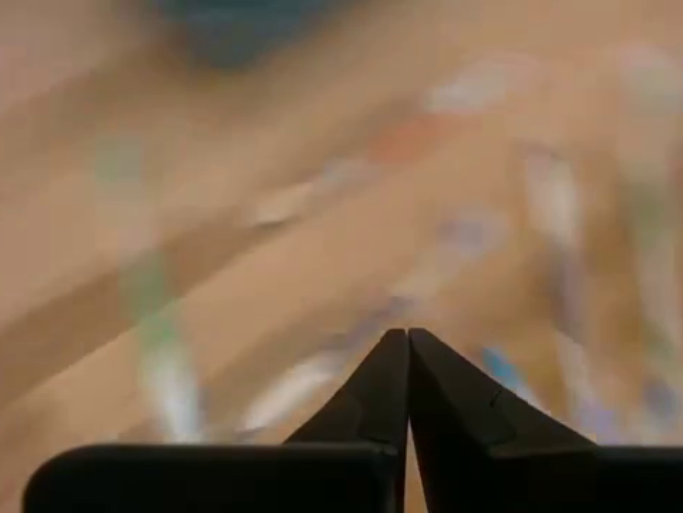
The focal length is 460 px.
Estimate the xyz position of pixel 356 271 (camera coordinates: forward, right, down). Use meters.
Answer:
(0.259, 0.009, 0.008)

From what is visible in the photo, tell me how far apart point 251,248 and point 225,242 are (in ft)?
0.046

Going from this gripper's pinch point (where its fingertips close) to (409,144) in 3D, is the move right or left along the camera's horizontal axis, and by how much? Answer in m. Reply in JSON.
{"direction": "right", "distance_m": 0.023}

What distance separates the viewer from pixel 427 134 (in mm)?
270

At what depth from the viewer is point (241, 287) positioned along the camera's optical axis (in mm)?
253

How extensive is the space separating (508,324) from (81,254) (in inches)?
9.33

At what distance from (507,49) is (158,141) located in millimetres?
214

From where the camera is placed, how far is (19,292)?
243 millimetres

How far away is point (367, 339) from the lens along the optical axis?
10.08 inches

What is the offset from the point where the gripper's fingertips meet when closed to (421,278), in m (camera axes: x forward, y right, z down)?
(0.154, 0.029, -0.007)

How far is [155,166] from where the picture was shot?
0.255 m

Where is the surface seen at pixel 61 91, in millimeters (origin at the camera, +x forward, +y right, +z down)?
(254, -148, -87)

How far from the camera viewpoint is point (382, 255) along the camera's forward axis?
0.857 ft

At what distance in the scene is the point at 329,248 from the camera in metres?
0.259

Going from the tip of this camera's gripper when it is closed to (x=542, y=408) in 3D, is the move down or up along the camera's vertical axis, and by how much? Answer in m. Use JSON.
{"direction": "down", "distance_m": 0.069}

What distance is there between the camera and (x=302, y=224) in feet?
0.849

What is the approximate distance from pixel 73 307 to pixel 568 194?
28.7 cm

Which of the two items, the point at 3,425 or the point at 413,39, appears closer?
the point at 3,425

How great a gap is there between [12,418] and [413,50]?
0.293 m

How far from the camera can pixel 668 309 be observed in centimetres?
27.4

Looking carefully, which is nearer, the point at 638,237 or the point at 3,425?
the point at 3,425

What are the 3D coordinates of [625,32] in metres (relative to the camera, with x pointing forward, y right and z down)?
(0.290, 0.187, -0.148)

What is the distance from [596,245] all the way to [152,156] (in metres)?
0.264

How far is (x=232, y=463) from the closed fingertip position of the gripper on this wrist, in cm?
7.8

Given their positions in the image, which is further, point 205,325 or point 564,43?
point 564,43
